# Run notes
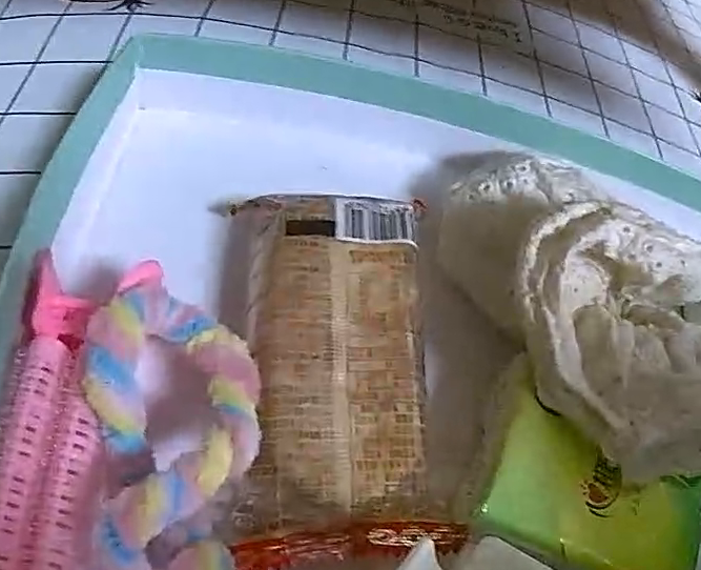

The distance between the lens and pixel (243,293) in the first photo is 7 in.
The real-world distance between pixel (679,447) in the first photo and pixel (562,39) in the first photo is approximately 9 in.
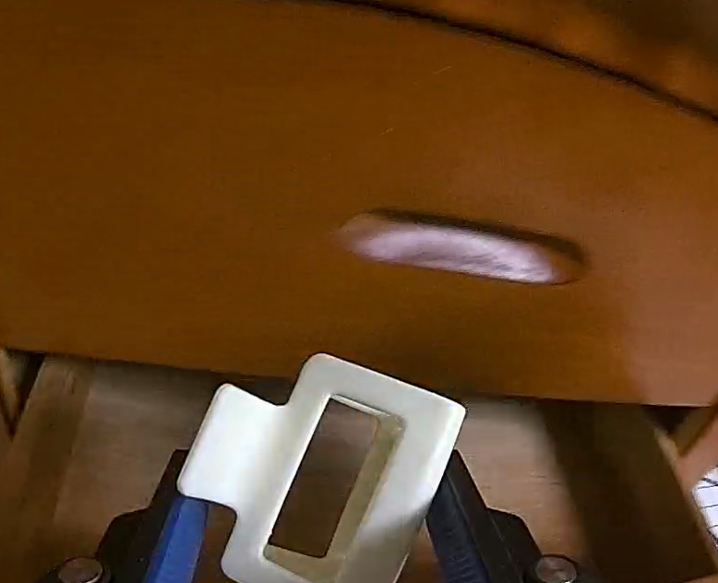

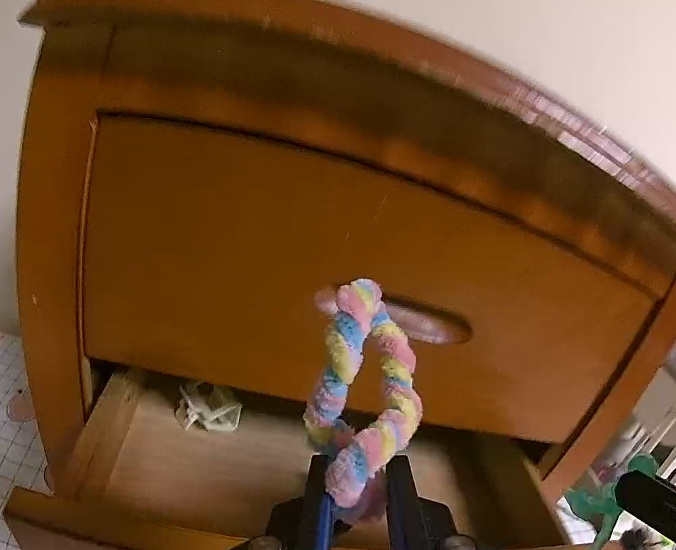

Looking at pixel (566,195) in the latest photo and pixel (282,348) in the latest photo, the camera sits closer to pixel (566,195) in the latest photo.
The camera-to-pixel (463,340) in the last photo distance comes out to 9 in.
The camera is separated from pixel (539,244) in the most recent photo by 8 in.
